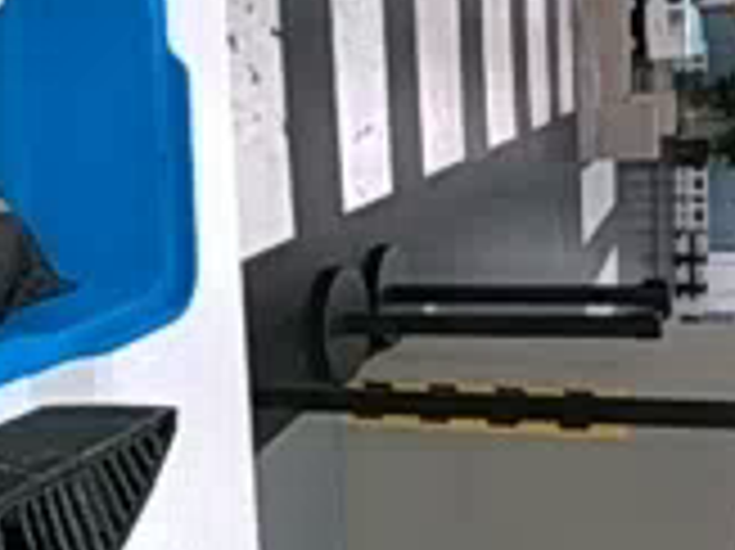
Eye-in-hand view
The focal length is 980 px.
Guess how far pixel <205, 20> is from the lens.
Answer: 62.1 centimeters
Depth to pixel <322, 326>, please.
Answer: 265.5 centimeters
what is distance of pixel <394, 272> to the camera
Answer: 316.9 centimeters
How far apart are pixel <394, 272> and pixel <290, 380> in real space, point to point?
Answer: 74.4 centimeters
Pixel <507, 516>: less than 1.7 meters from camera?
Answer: No
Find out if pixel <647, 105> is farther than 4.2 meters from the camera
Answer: Yes
